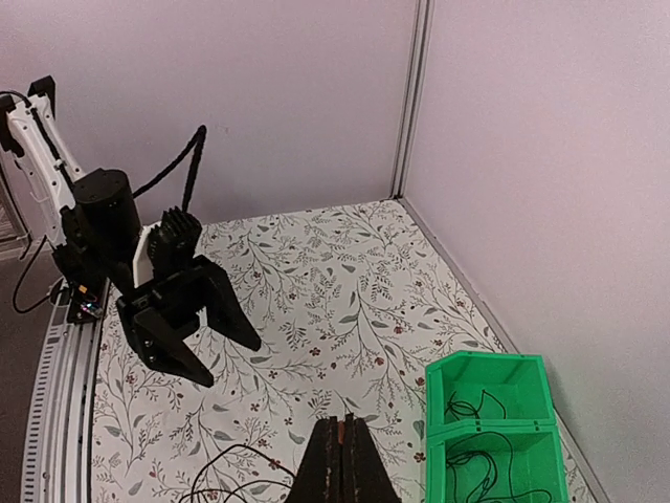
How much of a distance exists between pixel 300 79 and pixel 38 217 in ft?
2.42

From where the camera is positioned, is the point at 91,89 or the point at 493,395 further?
the point at 91,89

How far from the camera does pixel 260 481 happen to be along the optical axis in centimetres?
39.6

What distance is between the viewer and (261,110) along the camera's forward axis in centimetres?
73.7

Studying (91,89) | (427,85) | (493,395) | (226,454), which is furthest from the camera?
(427,85)

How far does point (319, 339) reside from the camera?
58.5 cm

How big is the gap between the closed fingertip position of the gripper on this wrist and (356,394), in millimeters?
449

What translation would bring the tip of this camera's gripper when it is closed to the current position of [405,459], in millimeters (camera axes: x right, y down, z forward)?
(95, 240, 338)

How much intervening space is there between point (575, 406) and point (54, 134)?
0.85 m

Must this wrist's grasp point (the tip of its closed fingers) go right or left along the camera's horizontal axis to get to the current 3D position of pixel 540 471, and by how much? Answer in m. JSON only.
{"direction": "right", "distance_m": 0.281}

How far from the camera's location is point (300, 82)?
2.366 feet

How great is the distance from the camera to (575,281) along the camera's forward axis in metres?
0.45

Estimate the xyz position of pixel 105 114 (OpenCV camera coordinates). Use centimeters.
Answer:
(-49.6, -28.8, 61.8)

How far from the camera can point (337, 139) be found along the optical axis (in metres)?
0.84

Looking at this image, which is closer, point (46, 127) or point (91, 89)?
point (46, 127)

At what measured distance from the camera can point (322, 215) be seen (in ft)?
2.81

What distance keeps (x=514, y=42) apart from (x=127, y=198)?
596mm

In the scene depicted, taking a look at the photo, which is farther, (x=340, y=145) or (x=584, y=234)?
(x=340, y=145)

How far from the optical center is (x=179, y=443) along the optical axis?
421 millimetres

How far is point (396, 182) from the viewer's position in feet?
3.16

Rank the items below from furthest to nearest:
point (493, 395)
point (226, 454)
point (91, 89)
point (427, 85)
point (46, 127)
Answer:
point (427, 85) → point (91, 89) → point (493, 395) → point (226, 454) → point (46, 127)

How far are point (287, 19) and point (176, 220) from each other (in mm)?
586

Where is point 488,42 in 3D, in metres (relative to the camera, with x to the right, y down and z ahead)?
(0.272, -0.370, 0.528)

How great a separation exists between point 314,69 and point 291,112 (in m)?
0.11

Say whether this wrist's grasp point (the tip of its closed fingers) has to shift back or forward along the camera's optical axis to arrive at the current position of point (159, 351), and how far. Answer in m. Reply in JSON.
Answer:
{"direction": "forward", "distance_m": 0.174}

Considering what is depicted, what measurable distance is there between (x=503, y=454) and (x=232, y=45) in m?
0.87

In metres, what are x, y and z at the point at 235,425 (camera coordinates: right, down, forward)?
(-0.145, 0.253, 0.455)
